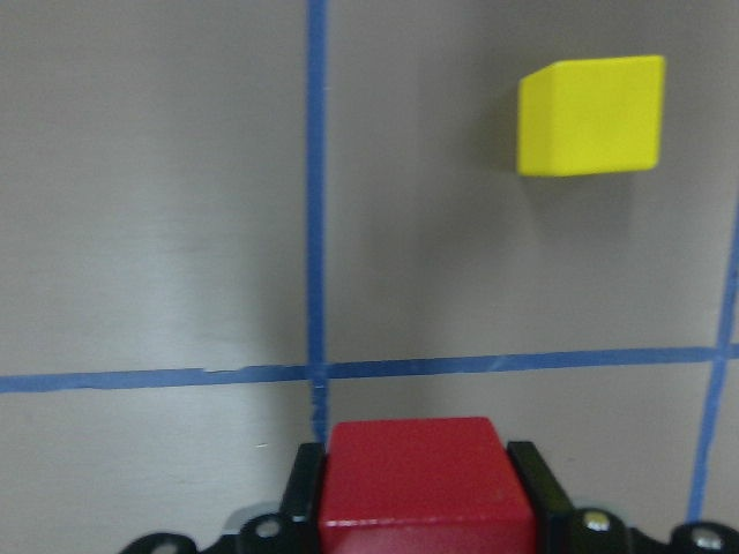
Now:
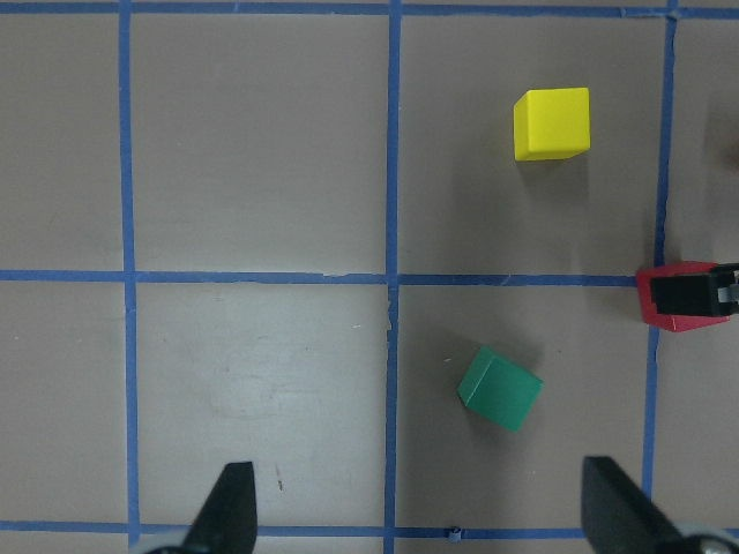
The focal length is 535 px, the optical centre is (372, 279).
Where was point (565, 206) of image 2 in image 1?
[593, 245]
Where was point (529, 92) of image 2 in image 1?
[557, 65]
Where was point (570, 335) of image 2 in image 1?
[591, 438]
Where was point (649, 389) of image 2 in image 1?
[694, 502]
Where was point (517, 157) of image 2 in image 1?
[526, 169]
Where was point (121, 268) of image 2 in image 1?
out of view
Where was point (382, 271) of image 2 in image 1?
[302, 361]
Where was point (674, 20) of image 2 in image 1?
out of view
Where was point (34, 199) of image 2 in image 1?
out of view
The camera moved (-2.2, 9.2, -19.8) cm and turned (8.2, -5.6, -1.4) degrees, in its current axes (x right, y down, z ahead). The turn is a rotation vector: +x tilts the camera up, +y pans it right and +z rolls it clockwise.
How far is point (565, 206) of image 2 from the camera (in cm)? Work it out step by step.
Match in image 1: (593, 245)
Lens distortion: small
With the camera's turn undone = (593, 245) rotated by (-8.2, 5.6, 1.4) degrees = (657, 328)
Disparity in y = 328 - 206 = 122 px
Pixels from centre = 328 - 279 = 49 px
Depth = (focal length * move down - pixels from centre * move ahead) / disparity = (535 * 9.2 - 49 * (-19.8)) / 122 = (4922 - (-970.2)) / 122 = 5892.2 / 122 = 48.3 cm
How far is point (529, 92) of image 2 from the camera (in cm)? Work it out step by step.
Match in image 1: (557, 65)
Lens distortion: small
With the camera's turn undone = (557, 65) rotated by (-8.2, 5.6, 1.4) degrees = (612, 148)
Disparity in x = 612 - 529 = 83 px
Pixels from centre = 612 - 372 = 240 px
Depth = (focal length * move right - pixels from centre * move ahead) / disparity = (535 * (-2.2) - 240 * (-19.8)) / 83 = (-1177 - (-4752)) / 83 = 3575 / 83 = 43.1 cm
